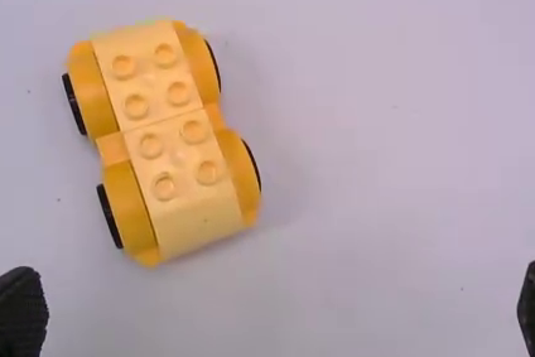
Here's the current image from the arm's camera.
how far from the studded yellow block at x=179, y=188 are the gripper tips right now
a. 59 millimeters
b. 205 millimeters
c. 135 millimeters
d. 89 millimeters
d.
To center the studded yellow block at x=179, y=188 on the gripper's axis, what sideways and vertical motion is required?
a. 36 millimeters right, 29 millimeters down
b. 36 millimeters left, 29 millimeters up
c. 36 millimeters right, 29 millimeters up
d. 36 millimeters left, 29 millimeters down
d.
